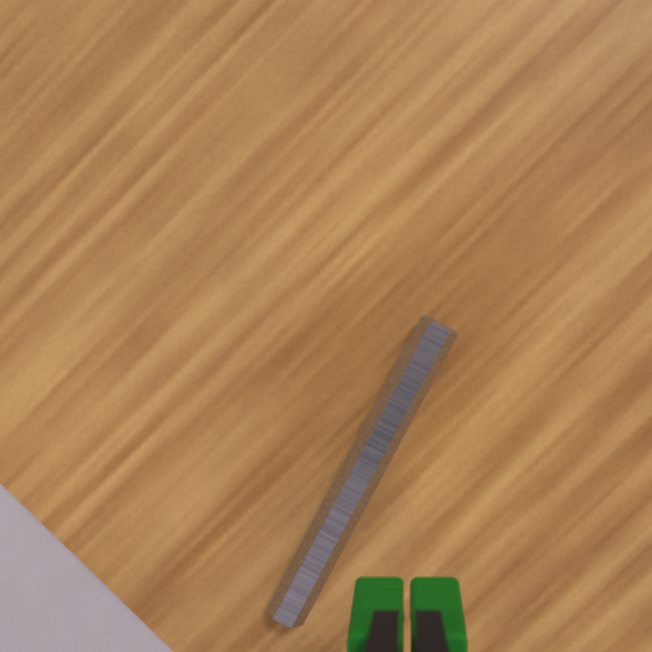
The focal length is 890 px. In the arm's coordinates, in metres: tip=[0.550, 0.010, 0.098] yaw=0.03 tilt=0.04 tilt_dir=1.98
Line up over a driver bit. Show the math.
Driver bit: pixel (361, 472)
Going straight down, the gripper lands at: (410, 514)
Error right in the image ≈ -0.011 m
Error up in the image ≈ 0.011 m
Image right, in the arm's axes = (cos(yaw), sin(yaw)) = (cos(0.03), sin(0.03)) = (1.000, 0.030)
Image up, in the arm's axes = (-sin(yaw), cos(yaw)) = (-0.030, 1.000)
Move = error right × image right + error up × image up = -0.011 × (1.000, 0.030) + 0.011 × (-0.030, 1.000) = (-0.011, 0.011) m
New position = tip + move = (0.550, 0.010) + (-0.011, 0.011) = (0.539, 0.021) m
Length of the move = √((-0.011)² + 0.011²) = 0.016 m
Lined up to begin with (within 0.02 m)? 0.016 < 0.02, so yes
